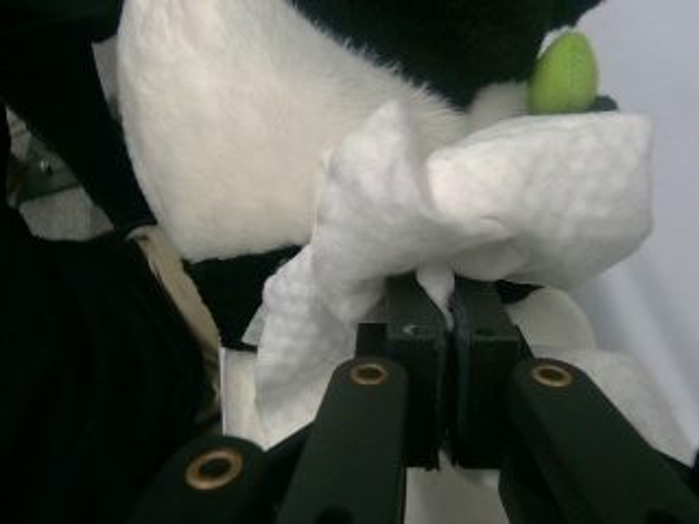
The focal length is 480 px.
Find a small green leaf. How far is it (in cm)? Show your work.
Location: (564, 73)
Endpoints: (534, 72), (597, 72)
Size in pixels = 597 - 534 = 63 px
Physical size ≈ 1.2 cm
Distance = focal length * physical size / size in pixels = 480 * 1.2 / 63 = 9.1 cm
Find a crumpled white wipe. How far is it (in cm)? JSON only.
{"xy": [490, 197], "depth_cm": 8.6}
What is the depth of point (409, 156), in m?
0.085
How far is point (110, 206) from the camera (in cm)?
56.4
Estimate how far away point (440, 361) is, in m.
0.078
